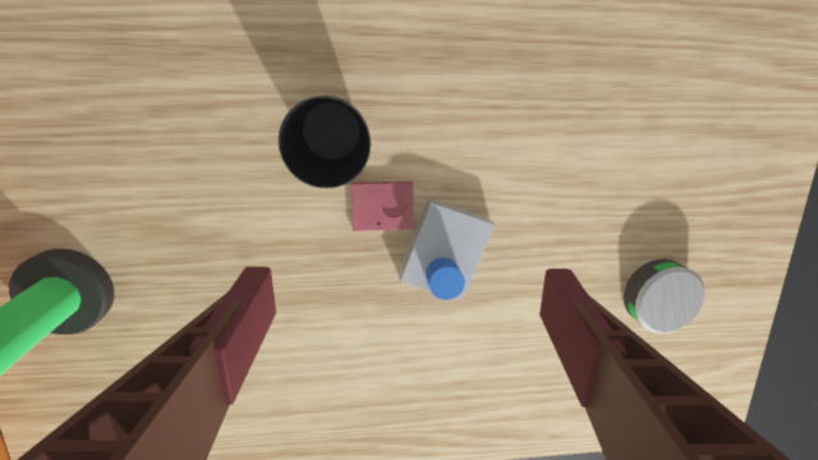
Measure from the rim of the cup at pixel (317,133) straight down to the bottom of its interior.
0.100 m
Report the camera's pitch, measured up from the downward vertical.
19 degrees
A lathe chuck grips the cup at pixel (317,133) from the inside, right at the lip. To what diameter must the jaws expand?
0.070 m
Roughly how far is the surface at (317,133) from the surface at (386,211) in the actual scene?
0.107 m
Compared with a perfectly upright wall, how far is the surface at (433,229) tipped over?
90 degrees
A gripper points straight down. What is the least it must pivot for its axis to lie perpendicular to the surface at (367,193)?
0 degrees
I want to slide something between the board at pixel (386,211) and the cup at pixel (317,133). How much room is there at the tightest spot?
0.027 m
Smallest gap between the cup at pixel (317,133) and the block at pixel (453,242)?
0.090 m
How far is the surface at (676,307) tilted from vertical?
90 degrees
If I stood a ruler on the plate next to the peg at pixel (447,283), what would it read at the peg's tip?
0.027 m
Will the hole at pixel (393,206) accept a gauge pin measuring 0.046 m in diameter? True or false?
False
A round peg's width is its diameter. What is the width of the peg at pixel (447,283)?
0.038 m
